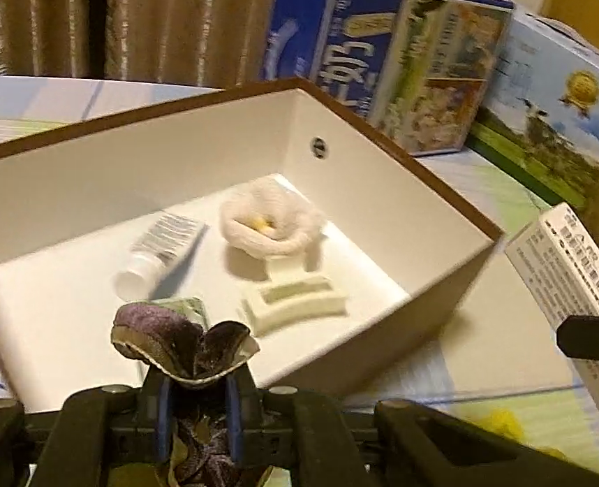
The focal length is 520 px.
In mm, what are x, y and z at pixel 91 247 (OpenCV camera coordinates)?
(-177, 4, 421)

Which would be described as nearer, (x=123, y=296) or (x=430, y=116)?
(x=123, y=296)

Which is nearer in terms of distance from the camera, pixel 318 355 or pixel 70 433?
pixel 70 433

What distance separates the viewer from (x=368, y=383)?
0.392 metres

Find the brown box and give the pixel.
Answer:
(438, 317)

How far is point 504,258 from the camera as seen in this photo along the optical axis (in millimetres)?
550

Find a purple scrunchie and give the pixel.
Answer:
[181, 345]

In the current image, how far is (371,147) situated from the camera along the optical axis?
1.478 ft

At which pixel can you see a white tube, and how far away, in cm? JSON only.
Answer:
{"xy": [162, 246], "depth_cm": 40.6}

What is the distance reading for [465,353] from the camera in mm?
440

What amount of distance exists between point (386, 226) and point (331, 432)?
39.1 cm

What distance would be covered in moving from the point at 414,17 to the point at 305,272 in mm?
285

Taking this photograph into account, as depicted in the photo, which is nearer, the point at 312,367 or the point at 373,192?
the point at 312,367

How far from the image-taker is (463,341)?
1.476 ft

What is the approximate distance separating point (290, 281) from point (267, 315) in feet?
0.118

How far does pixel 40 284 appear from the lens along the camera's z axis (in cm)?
37.8

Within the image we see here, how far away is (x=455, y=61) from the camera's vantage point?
56.5cm

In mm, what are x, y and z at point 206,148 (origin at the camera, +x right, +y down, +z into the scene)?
(-83, -86, 460)

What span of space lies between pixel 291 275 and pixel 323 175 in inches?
5.26

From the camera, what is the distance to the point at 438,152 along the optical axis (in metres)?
0.673
